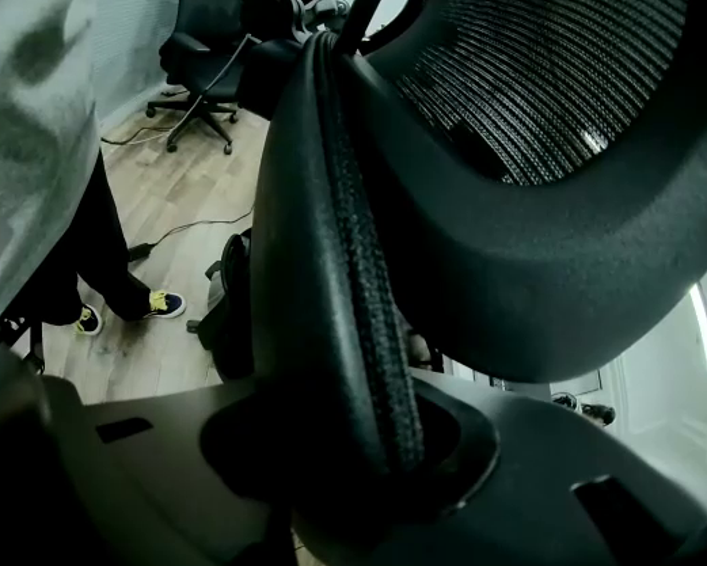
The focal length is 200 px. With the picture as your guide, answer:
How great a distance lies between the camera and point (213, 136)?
103.5 centimetres

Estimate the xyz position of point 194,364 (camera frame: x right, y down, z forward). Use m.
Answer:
(-0.687, 0.373, 0.742)

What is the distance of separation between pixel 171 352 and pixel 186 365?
0.09 metres

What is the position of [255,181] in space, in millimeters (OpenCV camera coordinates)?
(-665, -679, 1201)

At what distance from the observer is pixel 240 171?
1138mm

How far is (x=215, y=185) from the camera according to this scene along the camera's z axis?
3.269 ft

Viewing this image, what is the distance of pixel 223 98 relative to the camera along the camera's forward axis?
741mm

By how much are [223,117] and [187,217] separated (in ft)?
3.21

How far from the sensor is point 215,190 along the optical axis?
3.250ft

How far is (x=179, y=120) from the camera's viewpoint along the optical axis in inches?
33.09

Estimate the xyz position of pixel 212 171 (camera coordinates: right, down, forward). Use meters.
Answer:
(-0.875, -0.669, 0.997)

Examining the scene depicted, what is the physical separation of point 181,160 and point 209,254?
2.100 ft

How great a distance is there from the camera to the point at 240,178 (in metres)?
1.13

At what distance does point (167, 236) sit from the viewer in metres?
0.77

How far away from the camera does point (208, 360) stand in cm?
78.9
